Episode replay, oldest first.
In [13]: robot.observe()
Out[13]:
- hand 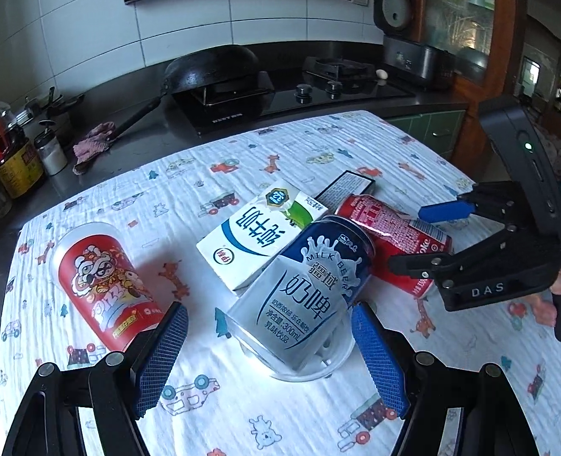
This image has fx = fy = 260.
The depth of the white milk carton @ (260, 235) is 222 mm.
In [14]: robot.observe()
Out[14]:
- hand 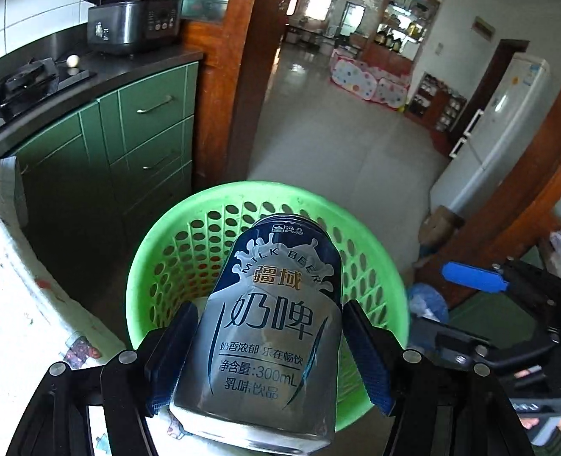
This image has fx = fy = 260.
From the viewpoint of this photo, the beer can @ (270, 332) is 85 mm away.
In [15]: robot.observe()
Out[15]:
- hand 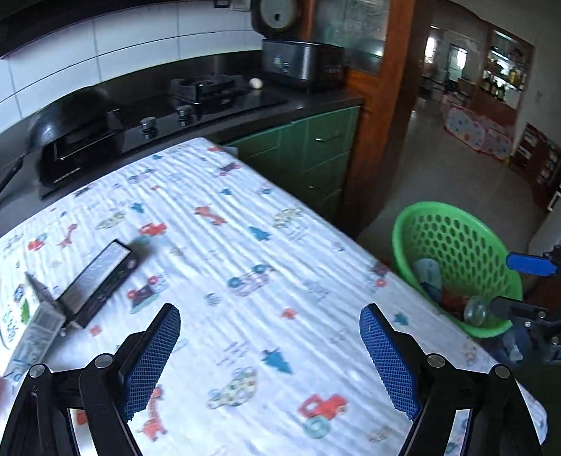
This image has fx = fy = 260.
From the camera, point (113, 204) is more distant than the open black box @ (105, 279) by 117 mm.
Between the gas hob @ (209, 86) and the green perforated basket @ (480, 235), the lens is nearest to the green perforated basket.
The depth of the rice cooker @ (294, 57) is 798 mm.
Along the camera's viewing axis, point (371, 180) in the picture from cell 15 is 1159 mm out.
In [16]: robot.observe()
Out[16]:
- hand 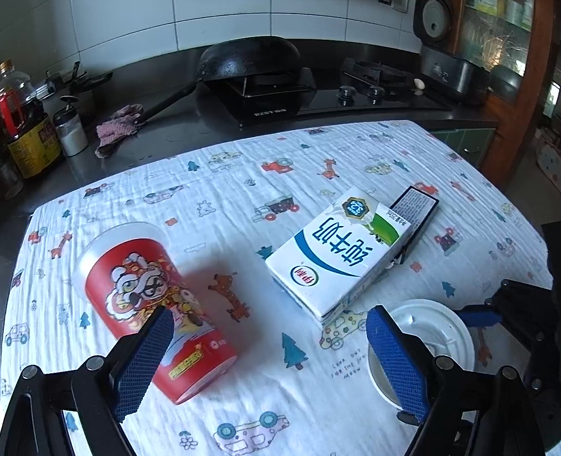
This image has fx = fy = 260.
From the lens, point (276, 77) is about 590 mm away.
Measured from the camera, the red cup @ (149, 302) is 140 mm away.
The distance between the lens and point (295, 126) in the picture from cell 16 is 473 mm.
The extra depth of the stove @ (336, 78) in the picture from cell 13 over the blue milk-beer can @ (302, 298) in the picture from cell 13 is 593 mm.
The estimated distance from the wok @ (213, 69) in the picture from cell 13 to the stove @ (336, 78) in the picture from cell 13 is 403 mm.
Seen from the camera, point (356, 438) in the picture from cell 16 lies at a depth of 137 mm.
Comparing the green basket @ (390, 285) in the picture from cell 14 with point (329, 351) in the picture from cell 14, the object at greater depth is the green basket @ (390, 285) in the picture from cell 14.
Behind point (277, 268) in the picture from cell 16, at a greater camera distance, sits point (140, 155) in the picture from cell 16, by 218 mm.
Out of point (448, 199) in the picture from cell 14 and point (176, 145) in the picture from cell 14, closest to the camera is point (176, 145) in the picture from cell 14.
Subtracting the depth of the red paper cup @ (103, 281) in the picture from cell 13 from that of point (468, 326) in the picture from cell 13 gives 30 mm.
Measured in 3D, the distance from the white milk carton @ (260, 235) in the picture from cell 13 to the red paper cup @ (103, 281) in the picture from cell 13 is 138 mm.
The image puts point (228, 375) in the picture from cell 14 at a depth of 74 mm.
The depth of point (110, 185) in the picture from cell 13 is 372 mm.
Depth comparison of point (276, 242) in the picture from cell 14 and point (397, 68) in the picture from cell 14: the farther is point (397, 68) in the picture from cell 14.
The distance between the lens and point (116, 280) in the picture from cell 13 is 176 mm.
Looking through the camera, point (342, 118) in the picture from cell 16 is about 518 mm away.
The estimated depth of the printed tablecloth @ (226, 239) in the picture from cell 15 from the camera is 311 mm.
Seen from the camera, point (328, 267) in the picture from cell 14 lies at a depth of 117 mm.
